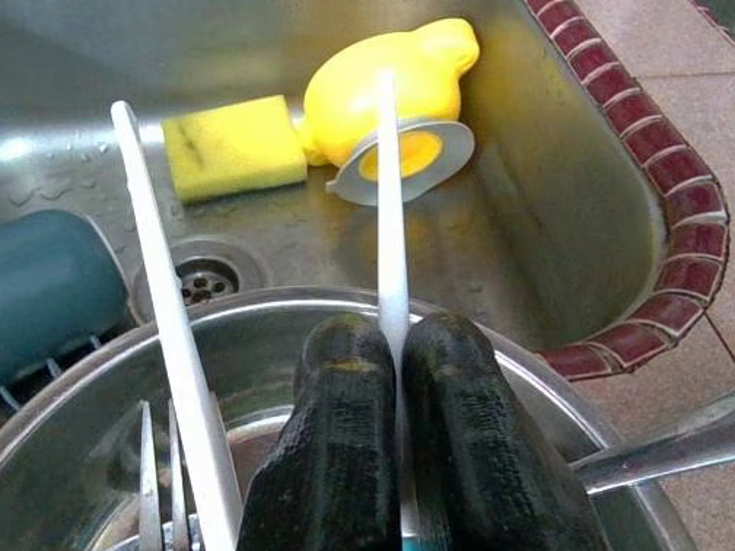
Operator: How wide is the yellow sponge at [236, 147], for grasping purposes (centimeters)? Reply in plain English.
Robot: The yellow sponge at [236, 147] is approximately 9.2 cm in width.
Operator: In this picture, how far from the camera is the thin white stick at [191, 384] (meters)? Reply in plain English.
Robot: The thin white stick at [191, 384] is at a depth of 0.122 m.
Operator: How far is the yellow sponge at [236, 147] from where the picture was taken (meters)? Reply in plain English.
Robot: The depth of the yellow sponge at [236, 147] is 0.414 m.
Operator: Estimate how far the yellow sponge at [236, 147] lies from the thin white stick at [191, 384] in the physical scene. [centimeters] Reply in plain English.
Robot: Taking depth into account, the thin white stick at [191, 384] and the yellow sponge at [236, 147] are 32.0 cm apart.
